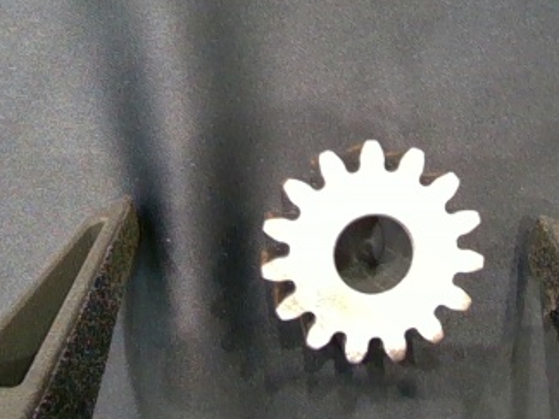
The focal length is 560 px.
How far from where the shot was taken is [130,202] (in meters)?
0.118

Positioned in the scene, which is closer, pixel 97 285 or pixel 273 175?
pixel 97 285

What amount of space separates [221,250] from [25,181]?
44 millimetres

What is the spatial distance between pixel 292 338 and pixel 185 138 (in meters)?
0.050

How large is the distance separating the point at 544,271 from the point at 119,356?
94 millimetres

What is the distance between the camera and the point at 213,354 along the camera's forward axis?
0.412ft

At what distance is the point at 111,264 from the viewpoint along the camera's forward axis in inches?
4.06

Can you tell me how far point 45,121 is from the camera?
0.119 m

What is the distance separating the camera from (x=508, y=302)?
127 millimetres

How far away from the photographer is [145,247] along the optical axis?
0.403 feet

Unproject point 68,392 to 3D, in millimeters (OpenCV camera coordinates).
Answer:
(-32, 27, 82)

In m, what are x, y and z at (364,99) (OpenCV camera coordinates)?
(0.018, -0.023, 0.121)

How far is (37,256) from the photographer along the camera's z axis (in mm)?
122

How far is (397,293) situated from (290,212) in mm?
30

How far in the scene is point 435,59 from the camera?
0.120m

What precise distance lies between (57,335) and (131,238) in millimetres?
36

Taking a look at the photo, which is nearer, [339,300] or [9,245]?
[339,300]

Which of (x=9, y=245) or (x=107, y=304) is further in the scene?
(x=9, y=245)

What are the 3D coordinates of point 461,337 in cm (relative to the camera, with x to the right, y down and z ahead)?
(4.2, 3.0, 12.7)

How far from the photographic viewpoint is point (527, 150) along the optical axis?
12.3 centimetres
